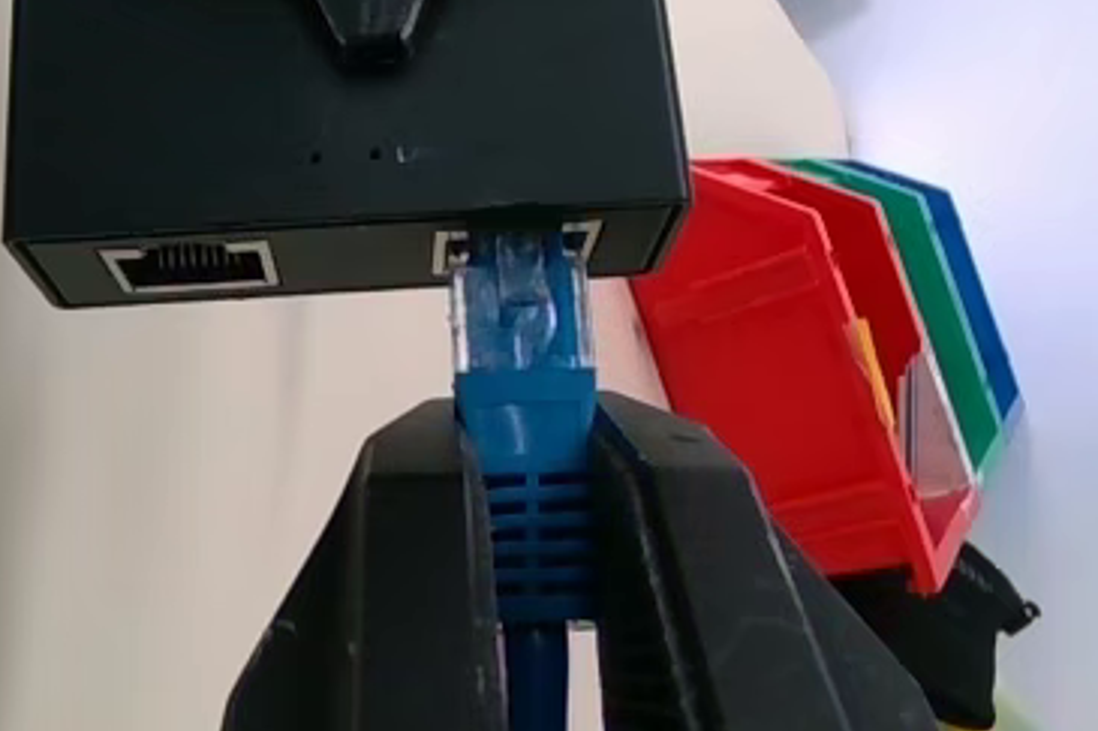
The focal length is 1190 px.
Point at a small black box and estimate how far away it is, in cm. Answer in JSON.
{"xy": [200, 154], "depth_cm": 10.5}
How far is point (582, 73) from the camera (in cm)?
10.7
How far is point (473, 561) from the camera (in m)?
0.070
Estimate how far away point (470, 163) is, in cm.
10.4
